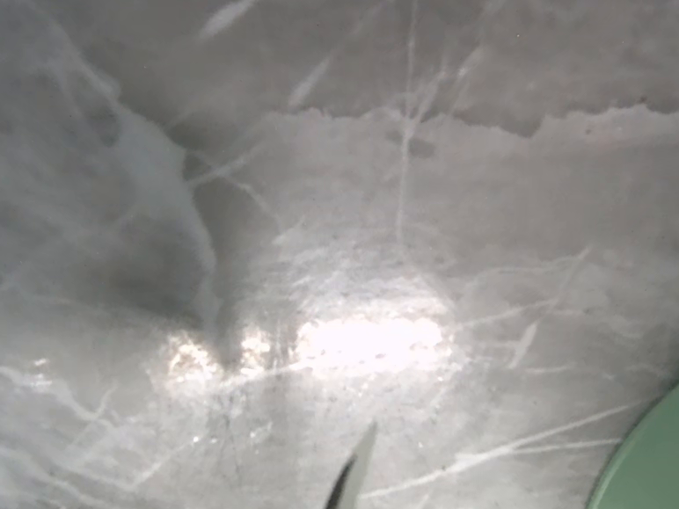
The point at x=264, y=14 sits 9cm from the camera.
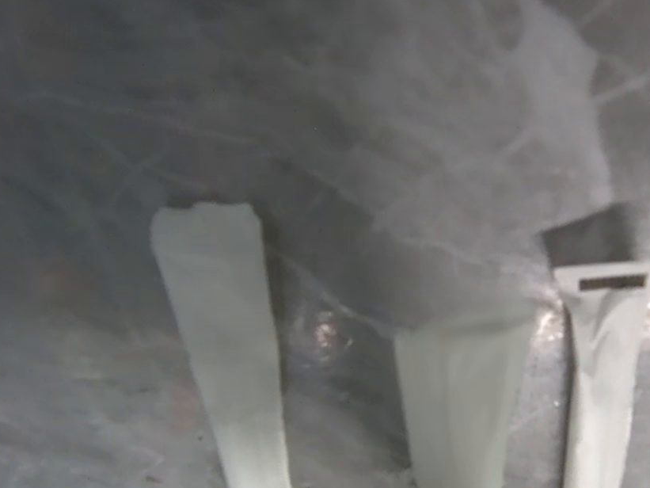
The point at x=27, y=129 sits 8cm from the camera.
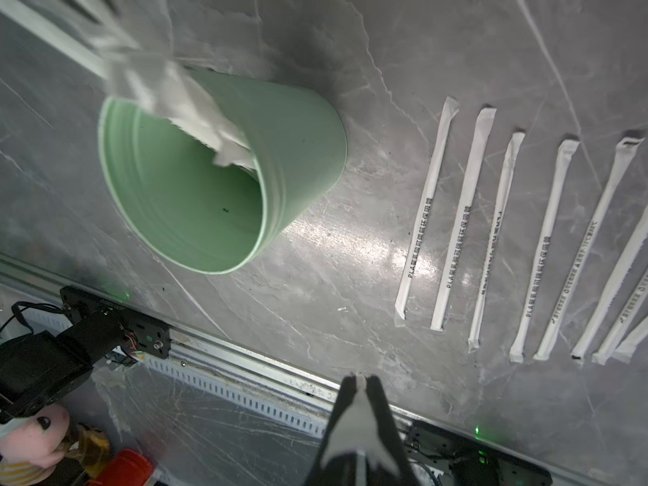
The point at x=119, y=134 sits 17cm from the camera.
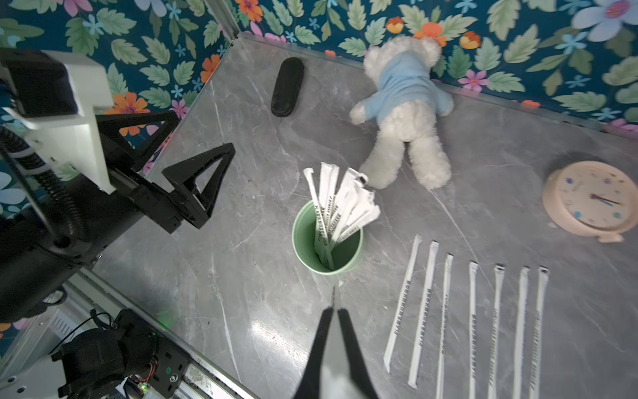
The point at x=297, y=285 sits 45cm from the camera.
